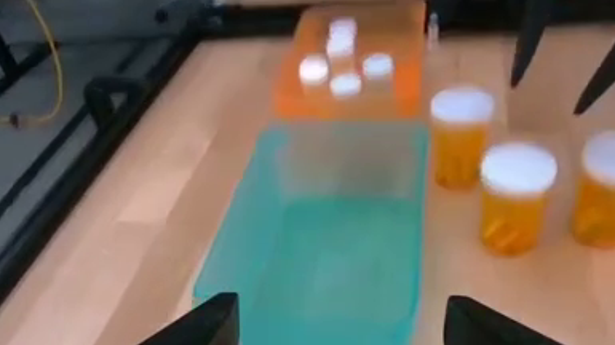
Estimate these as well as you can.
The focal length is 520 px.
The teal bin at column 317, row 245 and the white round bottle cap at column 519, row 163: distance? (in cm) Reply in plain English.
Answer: The straight-line distance between the teal bin at column 317, row 245 and the white round bottle cap at column 519, row 163 is 15.5 cm.
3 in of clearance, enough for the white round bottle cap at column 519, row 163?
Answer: Yes.
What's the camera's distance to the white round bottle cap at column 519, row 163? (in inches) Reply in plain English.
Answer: From where the picture was taken, the white round bottle cap at column 519, row 163 is about 13.1 in away.
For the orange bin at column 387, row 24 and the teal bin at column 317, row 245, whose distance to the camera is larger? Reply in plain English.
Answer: Ranking the orange bin at column 387, row 24 and the teal bin at column 317, row 245 by depth, the farther comes out as the orange bin.
